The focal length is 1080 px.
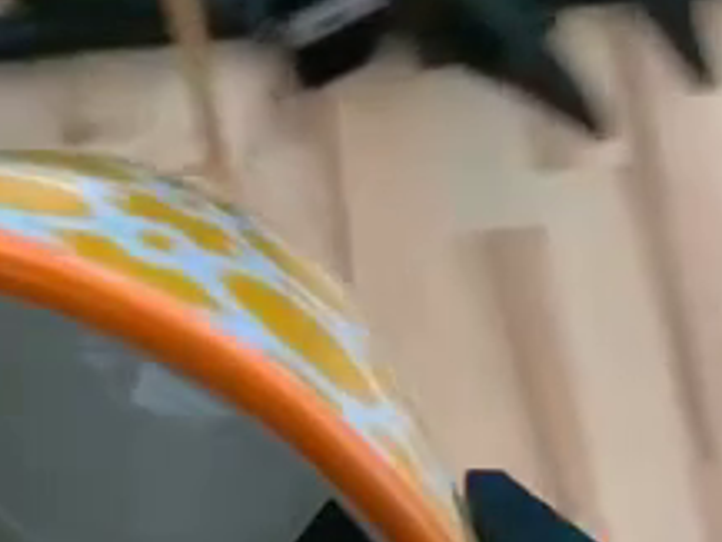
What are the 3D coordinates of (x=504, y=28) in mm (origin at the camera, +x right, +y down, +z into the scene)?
(42, -72, 326)

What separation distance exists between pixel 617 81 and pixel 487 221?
109 mm

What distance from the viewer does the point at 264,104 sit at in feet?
1.83

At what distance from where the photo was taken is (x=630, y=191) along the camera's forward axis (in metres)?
0.53

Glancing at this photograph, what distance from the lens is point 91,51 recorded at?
57.7cm

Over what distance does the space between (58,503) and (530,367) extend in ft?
1.13

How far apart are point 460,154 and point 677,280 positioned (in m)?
0.12

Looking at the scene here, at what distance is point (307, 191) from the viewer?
53.1 cm

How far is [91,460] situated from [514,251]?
0.37m

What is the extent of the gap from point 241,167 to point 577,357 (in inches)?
7.40

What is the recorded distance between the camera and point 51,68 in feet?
1.88

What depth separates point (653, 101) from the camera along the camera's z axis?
1.815 ft

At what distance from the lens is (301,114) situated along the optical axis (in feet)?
1.82

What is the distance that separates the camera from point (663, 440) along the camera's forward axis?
46.4 centimetres

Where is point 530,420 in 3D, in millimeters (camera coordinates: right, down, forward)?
(74, 66, 469)

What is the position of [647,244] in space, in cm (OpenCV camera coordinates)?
(13.4, -1.2, 51.2)

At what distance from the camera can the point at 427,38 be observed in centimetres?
36.2

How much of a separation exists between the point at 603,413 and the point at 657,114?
167 mm
